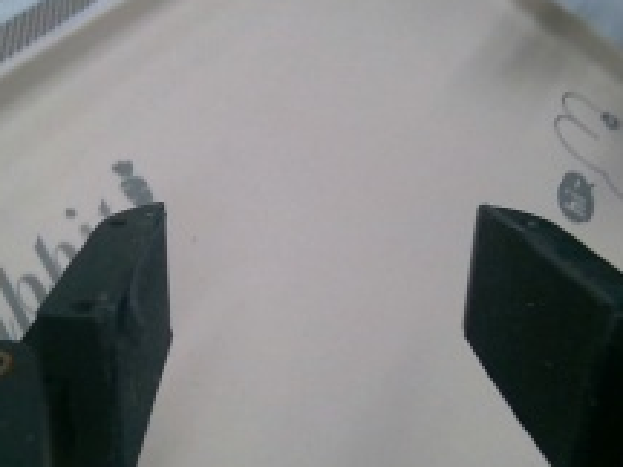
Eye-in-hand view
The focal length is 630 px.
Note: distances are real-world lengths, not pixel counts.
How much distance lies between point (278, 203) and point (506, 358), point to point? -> around 118 mm
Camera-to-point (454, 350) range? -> around 206 mm
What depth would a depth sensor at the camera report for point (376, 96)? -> around 256 mm
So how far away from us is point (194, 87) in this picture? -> around 214 mm
